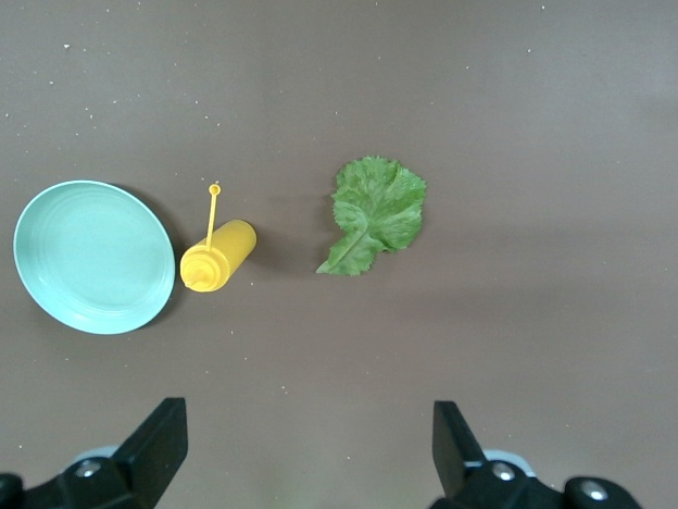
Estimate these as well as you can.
### Depth to the spot at x=293, y=224, please. (in metres) Return JSON.
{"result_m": 0.535}

### What is the distance between the camera and the spot at x=529, y=86 (metres)? Return JSON.
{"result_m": 0.493}

### How far from the camera would you say the spot at x=128, y=61 is (metres)? Return JSON.
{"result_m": 0.487}

### Quick sanity check: the spot at x=372, y=332 more than 0.8 m out from the camera? Return JSON.
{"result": false}

### What is the distance between the spot at x=529, y=86 and the spot at x=493, y=351, measured point to point (metres)? Return JSON.
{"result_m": 0.344}

